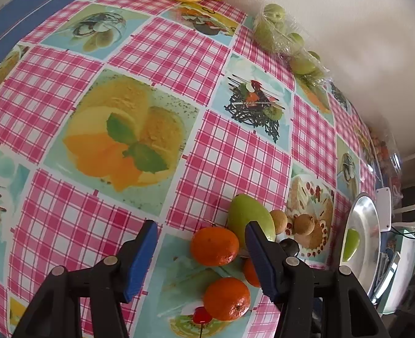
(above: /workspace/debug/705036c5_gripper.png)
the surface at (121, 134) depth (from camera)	15.1 centimetres.
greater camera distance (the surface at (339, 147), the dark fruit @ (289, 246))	The surface at (339, 147).
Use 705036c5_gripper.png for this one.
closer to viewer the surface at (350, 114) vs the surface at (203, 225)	The surface at (203, 225).
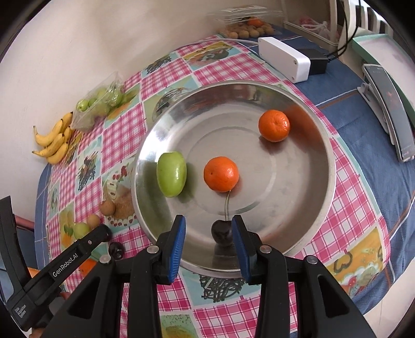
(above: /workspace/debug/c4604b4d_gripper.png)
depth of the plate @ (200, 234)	17.1 centimetres.
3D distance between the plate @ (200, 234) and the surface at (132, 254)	11.0 centimetres.
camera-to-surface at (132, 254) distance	19.0 centimetres.
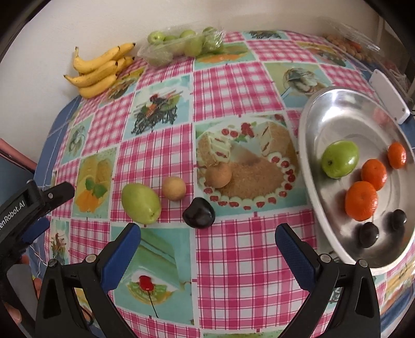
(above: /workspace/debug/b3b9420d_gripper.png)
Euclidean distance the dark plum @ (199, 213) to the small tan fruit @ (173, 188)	3.6 centimetres.
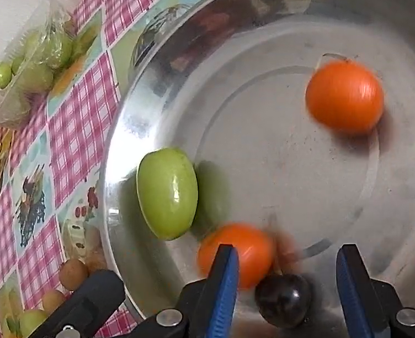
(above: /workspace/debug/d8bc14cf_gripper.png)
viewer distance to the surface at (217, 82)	22.6 centimetres.
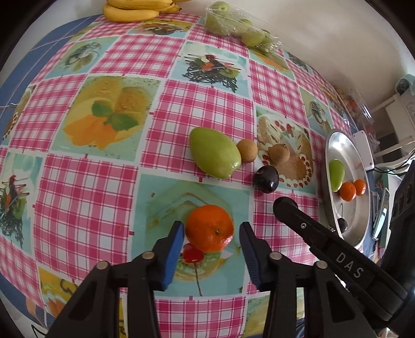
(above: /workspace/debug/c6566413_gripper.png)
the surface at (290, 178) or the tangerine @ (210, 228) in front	The tangerine @ (210, 228).
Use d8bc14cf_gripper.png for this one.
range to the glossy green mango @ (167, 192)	18.8 centimetres.
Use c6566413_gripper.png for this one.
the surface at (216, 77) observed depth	19.5 centimetres.
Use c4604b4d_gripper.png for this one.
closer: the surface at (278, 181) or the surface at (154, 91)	The surface at (278, 181).
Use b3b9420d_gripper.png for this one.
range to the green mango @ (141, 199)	14.2 centimetres.
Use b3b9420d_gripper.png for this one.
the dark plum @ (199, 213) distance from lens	13.7 centimetres.
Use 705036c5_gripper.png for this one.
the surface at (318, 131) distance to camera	27.7 centimetres.
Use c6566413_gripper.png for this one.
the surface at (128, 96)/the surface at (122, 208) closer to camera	The surface at (122, 208).
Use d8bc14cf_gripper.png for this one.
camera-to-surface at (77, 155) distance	32.2 centimetres.
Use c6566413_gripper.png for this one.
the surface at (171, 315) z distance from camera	11.3 centimetres.
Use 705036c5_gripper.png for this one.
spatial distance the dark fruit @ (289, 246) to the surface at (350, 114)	44.4 centimetres.
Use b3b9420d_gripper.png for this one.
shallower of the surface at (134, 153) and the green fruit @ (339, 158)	The green fruit @ (339, 158).
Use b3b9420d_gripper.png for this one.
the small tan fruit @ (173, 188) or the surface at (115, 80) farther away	The surface at (115, 80).
